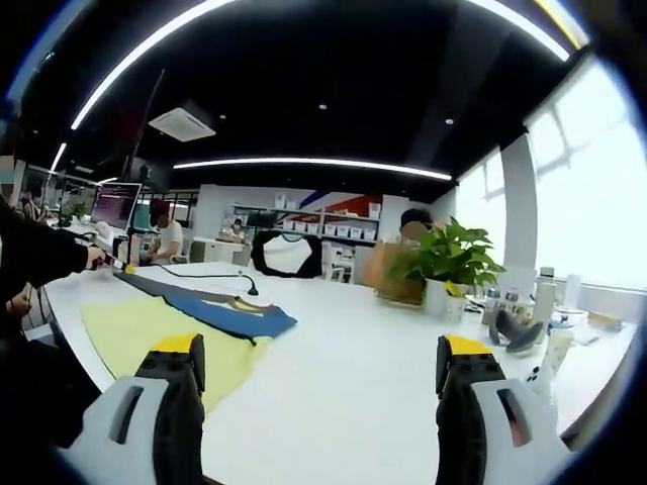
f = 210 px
Q: Give me the depth of the spot at (189, 188). Report lengths in centimeters. Return JSON.
A: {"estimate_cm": 588.3}
Q: Estimate the distance between the camera and the spot at (143, 304). Report lengths in centimeters. Return JSON.
A: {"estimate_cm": 35.1}
Q: how far is it the spot at (291, 314) to the spot at (179, 304)
Report lengths in centimeters. Return JSON.
A: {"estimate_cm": 29.8}
Q: Guess how far the spot at (358, 192) is from the lens. Report lengths in centimeters. Return JSON.
A: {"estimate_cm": 548.1}
Q: The spot at (471, 337) — depth in centimeters? Return JSON.
A: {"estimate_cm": 42.5}
Q: Estimate the real-world distance between the spot at (143, 304) and the spot at (189, 188). Report lengths in centimeters. Return JSON.
A: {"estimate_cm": 702.5}
Q: Answer this for the image: the spot at (157, 181) closer to the camera than the spot at (291, 314)? Return JSON.
A: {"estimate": false}
